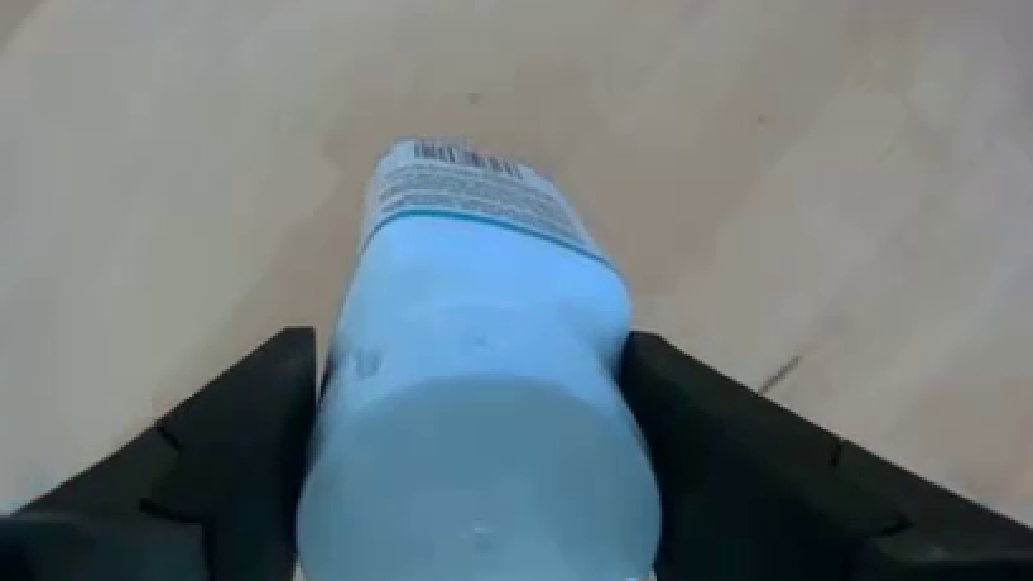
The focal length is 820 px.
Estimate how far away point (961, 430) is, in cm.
26.8
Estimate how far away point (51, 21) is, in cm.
22.4
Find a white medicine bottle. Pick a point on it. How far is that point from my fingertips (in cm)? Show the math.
Where the fingertips would meet: pixel (477, 375), depth: about 11.0 cm
White medicine bottle: pixel (476, 405), depth: about 8.4 cm
Forward = object depth - fingertip depth = 8.4 - 11.0 = -2.6 cm
Right of the fingertips: about -0.2 cm
Down from the fingertips: about -0.1 cm
Distance = sqrt(forward^2 + right^2 + down^2) = sqrt((-2.6)^2 + (-0.2)^2 + (-0.1)^2) = 2.6 cm
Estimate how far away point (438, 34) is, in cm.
23.4
